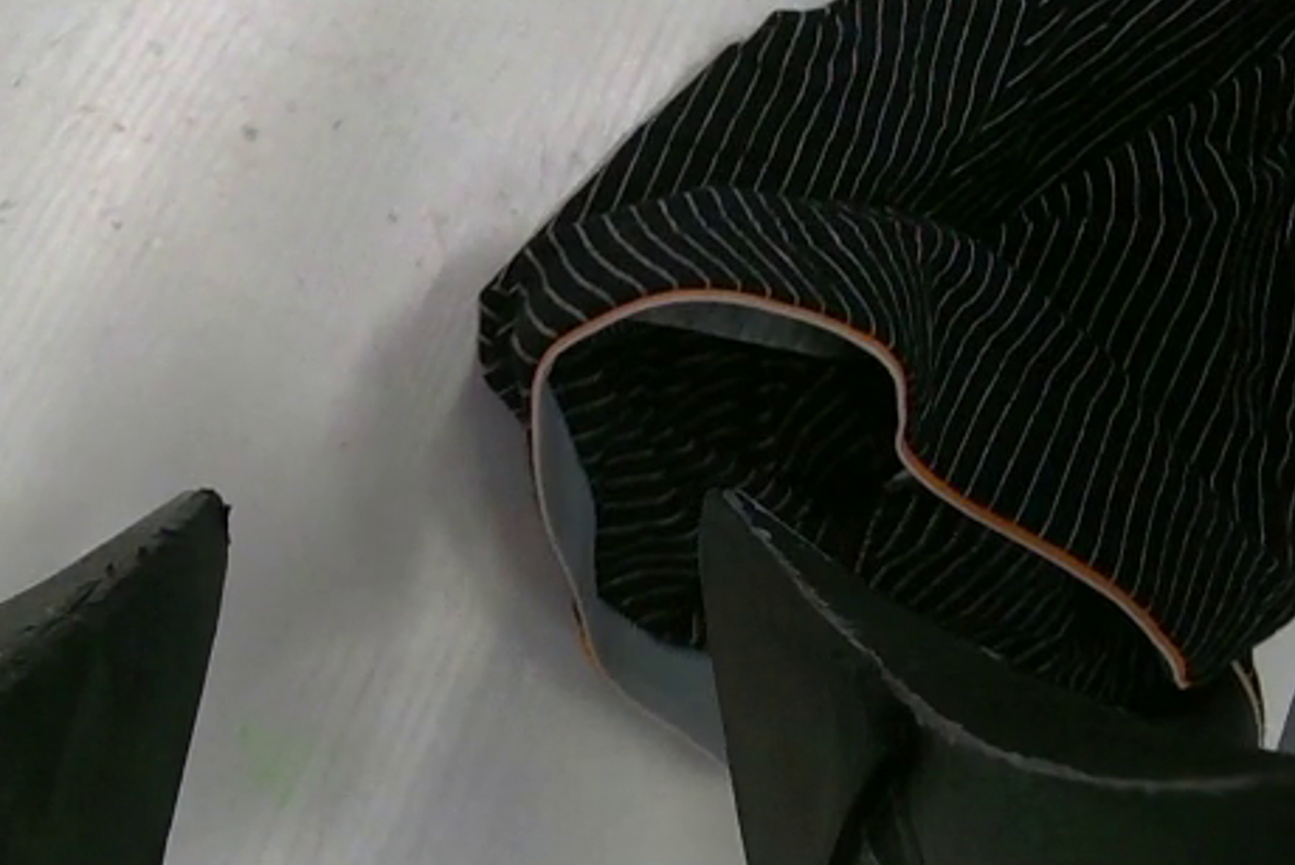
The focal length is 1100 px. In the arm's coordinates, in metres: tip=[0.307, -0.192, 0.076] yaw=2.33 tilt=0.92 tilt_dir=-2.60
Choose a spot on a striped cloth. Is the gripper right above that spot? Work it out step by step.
Striped cloth: pixel (989, 269)
Going straight down, the gripper lands at: (388, 469)
Error right in the picture: about 0.115 m
Error up in the picture: about 0.040 m
Picture right, in the arm's axes = (cos(yaw), sin(yaw)) = (cos(2.33), sin(2.33)) = (-0.688, 0.725)
Picture up, in the arm's axes = (-sin(yaw), cos(yaw)) = (-0.725, -0.688)
Move = error right * picture right + error up * picture up = 0.115 * (-0.688, 0.725) + 0.040 * (-0.725, -0.688) = (-0.108, 0.056) m
Goal = tip + move = (0.307, -0.192) + (-0.108, 0.056) = (0.199, -0.136) m
Distance to move = sqrt((-0.108)^2 + 0.056^2) = 0.122 m
Lined up (within 0.02 m)? 0.122 >= 0.02, so no
